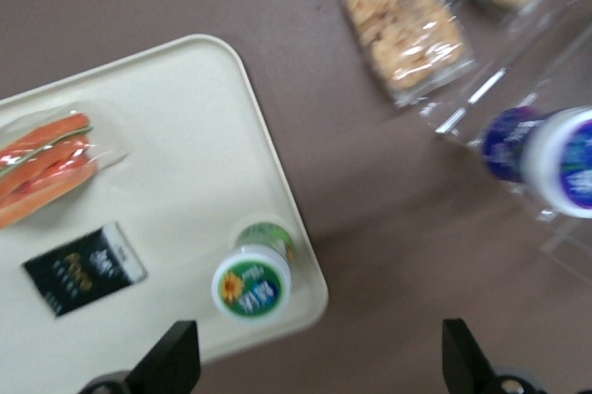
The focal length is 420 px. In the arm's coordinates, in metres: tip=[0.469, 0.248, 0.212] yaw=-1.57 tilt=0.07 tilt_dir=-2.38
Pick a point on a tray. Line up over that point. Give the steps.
Tray: pixel (202, 175)
Going straight down, the gripper lands at: (328, 197)
Gap right in the picture ≈ -0.107 m
Gap up in the picture ≈ 0.023 m
Picture right, in the arm's axes = (cos(yaw), sin(yaw)) = (cos(-1.57), sin(-1.57)) = (0.001, -1.000)
Picture up, in the arm's axes = (-sin(yaw), cos(yaw)) = (1.000, 0.001)
Move = gap right × picture right + gap up × picture up = -0.107 × (0.001, -1.000) + 0.023 × (1.000, 0.001) = (0.023, 0.107) m
New position = tip + move = (0.469, 0.248) + (0.023, 0.107) = (0.492, 0.355) m
Length of the move = √(0.023² + 0.107²) = 0.109 m
Lined up to begin with (within 0.02 m)? 0.109 ≥ 0.02, so no
